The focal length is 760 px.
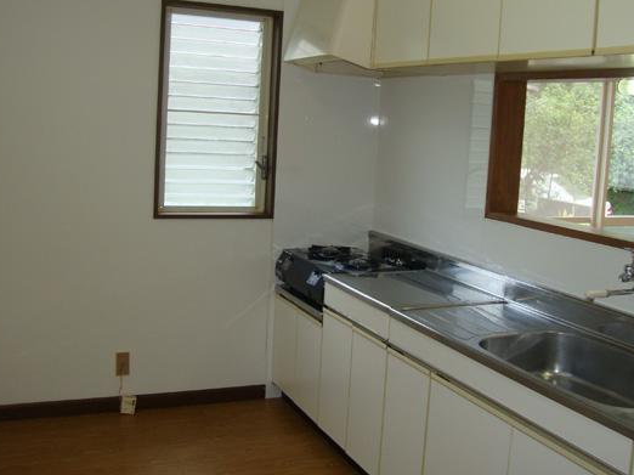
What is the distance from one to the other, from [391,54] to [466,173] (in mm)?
651

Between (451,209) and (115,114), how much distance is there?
1733 millimetres

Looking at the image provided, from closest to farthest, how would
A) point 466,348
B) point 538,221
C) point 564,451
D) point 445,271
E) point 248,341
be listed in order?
point 564,451 < point 466,348 < point 538,221 < point 445,271 < point 248,341

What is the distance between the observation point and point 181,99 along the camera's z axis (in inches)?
155

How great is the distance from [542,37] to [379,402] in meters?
1.54

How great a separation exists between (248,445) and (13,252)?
1485mm

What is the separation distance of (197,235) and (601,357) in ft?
7.22

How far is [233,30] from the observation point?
3980 mm

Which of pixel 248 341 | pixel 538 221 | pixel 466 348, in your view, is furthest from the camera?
pixel 248 341

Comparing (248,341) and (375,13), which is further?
(248,341)

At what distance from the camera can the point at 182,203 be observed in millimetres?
4045

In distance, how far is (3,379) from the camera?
382cm

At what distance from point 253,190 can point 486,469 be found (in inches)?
86.7

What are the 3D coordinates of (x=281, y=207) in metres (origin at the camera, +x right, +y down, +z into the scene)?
(-0.20, -0.17, 4.15)

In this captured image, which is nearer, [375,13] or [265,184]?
[375,13]

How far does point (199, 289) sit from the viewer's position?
410cm

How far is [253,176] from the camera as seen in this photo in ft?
13.6

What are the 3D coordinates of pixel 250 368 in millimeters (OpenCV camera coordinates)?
(-371, 735, 4278)

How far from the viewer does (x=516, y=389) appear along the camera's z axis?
2.26 m

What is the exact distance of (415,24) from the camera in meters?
3.06

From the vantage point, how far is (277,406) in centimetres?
420

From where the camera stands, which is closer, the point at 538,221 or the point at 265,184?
the point at 538,221

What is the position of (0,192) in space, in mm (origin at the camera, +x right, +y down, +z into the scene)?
(-1524, -217, 3661)
